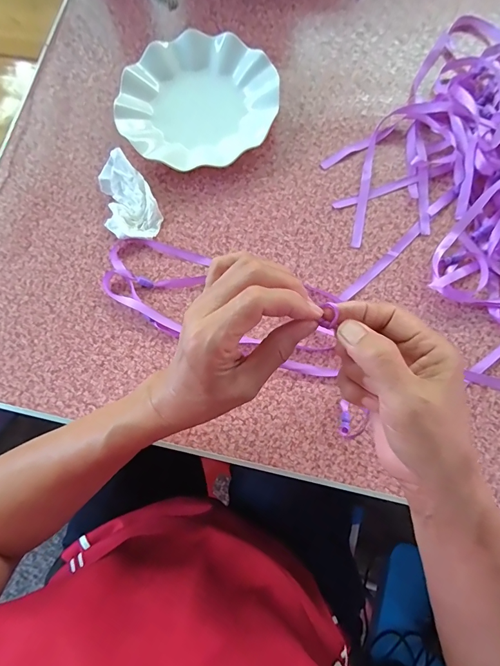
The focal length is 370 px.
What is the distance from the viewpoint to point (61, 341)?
0.389 metres

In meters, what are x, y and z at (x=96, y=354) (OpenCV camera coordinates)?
(-0.160, 0.023, 0.384)

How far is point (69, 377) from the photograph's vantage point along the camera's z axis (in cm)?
37.9

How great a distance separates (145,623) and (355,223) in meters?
0.398

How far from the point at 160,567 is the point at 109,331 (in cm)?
22.6

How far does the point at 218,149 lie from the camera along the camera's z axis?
1.387 ft

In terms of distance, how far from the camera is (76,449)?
289mm

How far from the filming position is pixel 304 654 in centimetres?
25.3

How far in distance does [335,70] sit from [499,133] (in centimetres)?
20.5

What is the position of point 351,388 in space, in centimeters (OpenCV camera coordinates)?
(7.2, 3.9, 25.9)

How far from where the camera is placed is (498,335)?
1.227 feet

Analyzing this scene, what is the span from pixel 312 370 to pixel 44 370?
10.85 inches

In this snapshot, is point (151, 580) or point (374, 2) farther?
point (374, 2)

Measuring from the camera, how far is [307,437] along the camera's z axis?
356 mm

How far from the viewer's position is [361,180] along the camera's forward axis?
0.418m

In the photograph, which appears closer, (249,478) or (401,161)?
(401,161)

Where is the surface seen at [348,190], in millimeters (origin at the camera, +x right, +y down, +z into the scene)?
(111, -161, 416)

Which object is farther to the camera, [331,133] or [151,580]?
[331,133]

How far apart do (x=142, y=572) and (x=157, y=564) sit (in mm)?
17

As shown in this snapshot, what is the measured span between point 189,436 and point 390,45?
1.722ft

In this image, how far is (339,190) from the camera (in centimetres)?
41.7

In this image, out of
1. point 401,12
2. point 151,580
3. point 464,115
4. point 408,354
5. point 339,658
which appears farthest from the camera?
point 401,12

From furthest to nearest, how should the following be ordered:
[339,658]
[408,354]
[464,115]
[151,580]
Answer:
[464,115] → [339,658] → [151,580] → [408,354]
